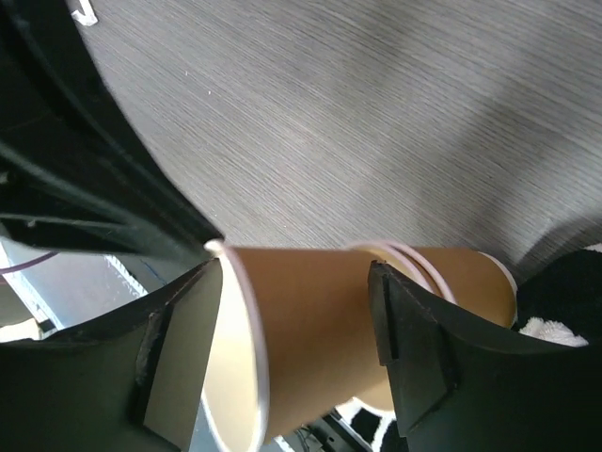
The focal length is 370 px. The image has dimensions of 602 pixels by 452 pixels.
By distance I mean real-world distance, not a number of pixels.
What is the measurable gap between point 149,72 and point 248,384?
0.347 m

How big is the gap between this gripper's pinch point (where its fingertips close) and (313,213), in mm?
174

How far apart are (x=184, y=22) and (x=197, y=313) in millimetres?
314

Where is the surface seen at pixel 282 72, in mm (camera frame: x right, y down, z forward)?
(-16, -122, 294)

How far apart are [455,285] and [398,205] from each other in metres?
0.102

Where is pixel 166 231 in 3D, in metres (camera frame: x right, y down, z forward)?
(-0.053, 0.002, 0.144)

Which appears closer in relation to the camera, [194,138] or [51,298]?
[194,138]

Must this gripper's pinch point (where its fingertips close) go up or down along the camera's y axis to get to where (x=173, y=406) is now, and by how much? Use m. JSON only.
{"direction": "down", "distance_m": 0.030}

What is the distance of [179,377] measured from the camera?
10.0 centimetres

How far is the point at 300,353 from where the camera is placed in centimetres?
12.5

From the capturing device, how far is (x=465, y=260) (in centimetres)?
21.3

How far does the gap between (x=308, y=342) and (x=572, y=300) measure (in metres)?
0.142

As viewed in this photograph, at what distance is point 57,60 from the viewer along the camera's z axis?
0.353ft

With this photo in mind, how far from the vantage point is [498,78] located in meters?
0.213

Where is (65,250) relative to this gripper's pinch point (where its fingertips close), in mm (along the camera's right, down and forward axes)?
(-96, -7, 3)

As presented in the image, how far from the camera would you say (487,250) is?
24.8 cm

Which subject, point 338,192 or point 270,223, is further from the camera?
point 270,223

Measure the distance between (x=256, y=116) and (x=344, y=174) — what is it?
97 mm

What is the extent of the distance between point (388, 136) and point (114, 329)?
0.227 metres

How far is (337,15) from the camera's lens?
25.5 cm

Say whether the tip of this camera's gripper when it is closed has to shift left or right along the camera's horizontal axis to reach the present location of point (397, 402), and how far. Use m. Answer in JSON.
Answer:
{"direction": "right", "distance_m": 0.033}

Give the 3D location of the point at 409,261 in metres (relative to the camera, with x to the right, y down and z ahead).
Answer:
(0.052, 0.017, 0.177)

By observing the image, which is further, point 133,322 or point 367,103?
point 367,103

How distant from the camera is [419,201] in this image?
0.866ft

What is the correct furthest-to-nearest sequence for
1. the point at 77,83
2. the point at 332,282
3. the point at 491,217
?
the point at 491,217, the point at 332,282, the point at 77,83

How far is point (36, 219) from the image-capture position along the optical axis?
5.33 inches

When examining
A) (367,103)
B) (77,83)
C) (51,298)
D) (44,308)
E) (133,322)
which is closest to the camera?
(133,322)
